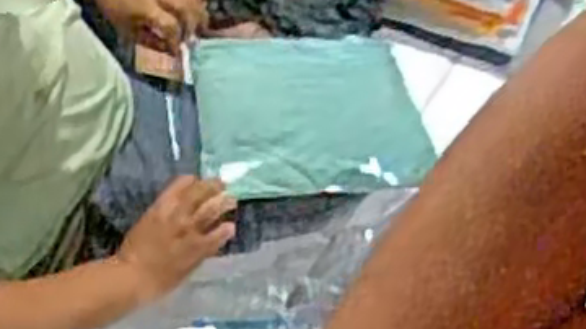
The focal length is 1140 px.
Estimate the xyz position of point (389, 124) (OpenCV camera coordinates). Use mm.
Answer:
(126, -52, 1480)

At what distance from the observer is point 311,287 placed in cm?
152.5

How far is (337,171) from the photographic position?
1427mm

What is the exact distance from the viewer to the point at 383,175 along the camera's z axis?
1457 mm

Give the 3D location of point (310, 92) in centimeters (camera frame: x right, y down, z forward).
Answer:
(2.2, -9.3, 146.0)

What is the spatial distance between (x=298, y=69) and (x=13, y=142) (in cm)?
38.8

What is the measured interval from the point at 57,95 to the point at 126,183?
158 millimetres

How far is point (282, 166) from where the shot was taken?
1419 millimetres

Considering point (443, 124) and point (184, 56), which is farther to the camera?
point (443, 124)

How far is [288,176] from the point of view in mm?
1419

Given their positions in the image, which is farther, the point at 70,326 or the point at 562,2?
the point at 562,2

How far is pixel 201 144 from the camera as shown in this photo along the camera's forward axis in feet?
4.614

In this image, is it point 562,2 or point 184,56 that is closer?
point 184,56

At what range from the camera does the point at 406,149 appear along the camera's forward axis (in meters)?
1.488

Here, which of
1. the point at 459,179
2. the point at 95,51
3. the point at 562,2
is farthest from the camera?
the point at 562,2

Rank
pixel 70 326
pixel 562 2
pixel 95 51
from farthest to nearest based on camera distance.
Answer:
pixel 562 2, pixel 95 51, pixel 70 326

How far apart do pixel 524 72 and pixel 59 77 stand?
3.221ft

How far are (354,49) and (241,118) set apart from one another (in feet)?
0.648

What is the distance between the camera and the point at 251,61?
1480 millimetres

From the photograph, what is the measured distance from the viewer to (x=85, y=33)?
144.7 cm

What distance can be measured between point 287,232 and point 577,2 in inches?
25.30

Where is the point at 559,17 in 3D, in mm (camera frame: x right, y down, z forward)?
(418, -232, 1800)

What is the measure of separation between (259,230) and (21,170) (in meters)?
0.341
